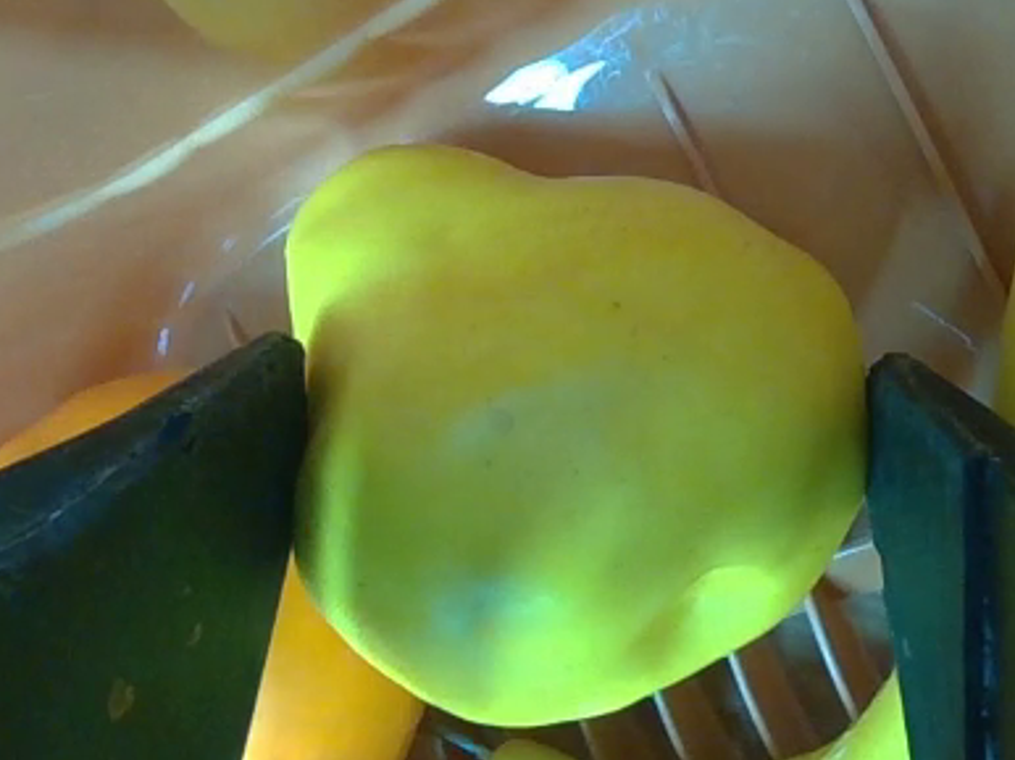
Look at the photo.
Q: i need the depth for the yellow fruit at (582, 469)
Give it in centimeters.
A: Around 11.8 centimeters.
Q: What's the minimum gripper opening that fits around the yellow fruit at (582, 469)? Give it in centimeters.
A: My estimate is 6.3 centimeters.
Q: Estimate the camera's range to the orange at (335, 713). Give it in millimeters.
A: 161 millimeters, roughly.
